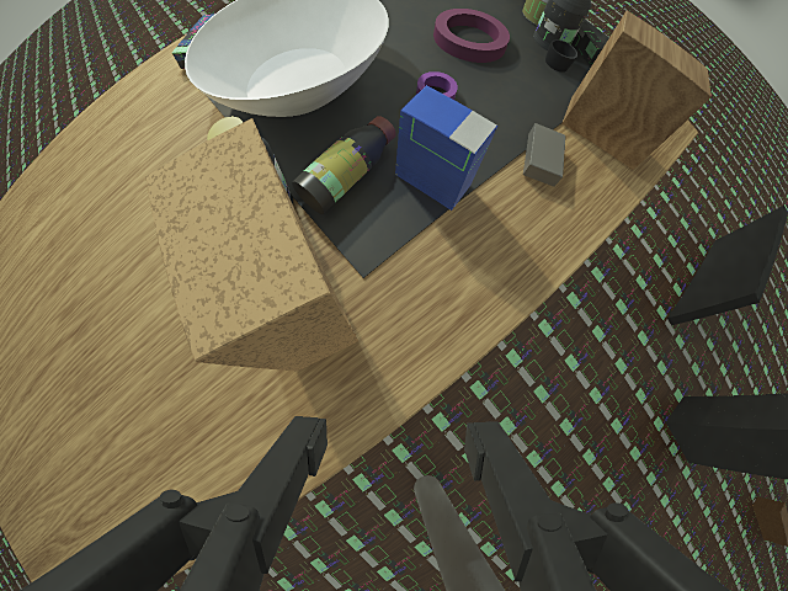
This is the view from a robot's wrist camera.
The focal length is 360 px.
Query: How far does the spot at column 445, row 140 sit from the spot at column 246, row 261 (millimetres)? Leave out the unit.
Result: 198
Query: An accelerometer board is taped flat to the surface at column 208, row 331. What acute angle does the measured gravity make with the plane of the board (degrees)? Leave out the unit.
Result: 90
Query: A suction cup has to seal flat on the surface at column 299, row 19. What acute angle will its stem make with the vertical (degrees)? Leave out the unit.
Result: 57
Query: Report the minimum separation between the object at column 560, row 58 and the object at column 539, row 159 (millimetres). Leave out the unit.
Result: 150
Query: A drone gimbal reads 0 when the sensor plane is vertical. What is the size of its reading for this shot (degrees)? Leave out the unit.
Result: 77
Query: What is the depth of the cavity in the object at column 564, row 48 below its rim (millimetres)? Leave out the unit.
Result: 30
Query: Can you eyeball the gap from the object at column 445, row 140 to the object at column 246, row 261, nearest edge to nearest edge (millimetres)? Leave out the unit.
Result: 116
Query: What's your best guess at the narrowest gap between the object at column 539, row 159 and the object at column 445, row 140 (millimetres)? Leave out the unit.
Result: 66
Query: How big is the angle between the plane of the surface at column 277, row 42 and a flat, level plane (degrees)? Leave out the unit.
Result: 52
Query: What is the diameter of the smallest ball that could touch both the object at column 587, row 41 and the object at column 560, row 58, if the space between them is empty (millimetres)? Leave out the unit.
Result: 44
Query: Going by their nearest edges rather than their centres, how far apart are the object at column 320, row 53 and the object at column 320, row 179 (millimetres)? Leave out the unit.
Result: 43
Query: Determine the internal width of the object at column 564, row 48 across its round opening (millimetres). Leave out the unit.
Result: 38
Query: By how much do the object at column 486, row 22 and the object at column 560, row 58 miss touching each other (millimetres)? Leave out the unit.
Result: 60
